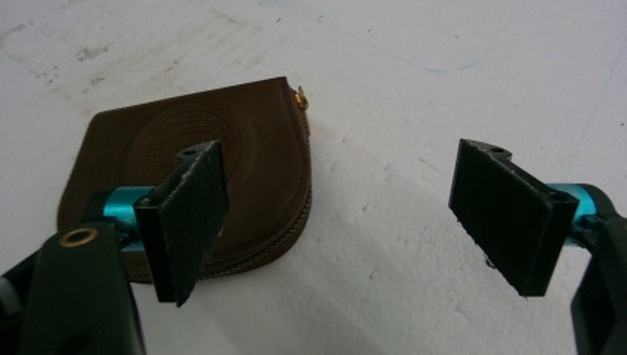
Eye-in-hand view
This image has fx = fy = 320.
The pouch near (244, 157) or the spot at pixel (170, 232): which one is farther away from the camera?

the pouch near (244, 157)

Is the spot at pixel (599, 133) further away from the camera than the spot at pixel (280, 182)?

yes

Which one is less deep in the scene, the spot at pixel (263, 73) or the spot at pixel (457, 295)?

the spot at pixel (457, 295)

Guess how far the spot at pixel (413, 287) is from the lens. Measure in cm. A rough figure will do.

approx. 14 cm

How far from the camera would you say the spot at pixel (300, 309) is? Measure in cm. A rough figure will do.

approx. 14 cm

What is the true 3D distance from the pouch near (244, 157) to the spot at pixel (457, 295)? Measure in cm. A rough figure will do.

approx. 11 cm

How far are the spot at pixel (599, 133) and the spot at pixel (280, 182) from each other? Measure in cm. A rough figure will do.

approx. 18 cm

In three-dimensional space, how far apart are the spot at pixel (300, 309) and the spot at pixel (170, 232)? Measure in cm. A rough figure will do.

approx. 8 cm

